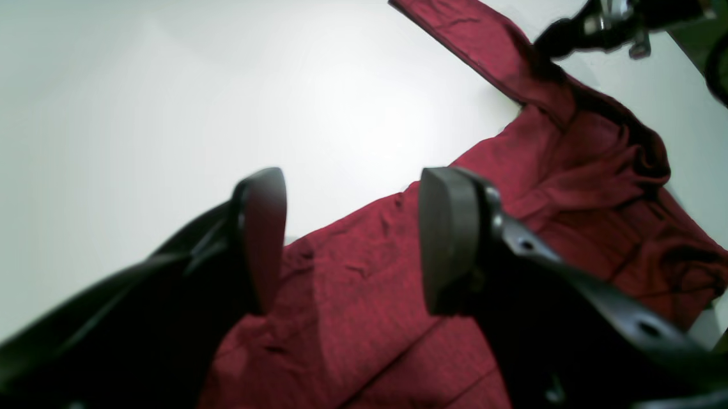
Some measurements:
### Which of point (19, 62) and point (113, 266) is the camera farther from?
Point (19, 62).

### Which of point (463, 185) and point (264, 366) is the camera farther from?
Point (264, 366).

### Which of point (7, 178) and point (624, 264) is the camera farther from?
Point (624, 264).

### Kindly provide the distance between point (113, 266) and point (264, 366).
3.8 inches.

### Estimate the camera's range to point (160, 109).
9.3 inches.

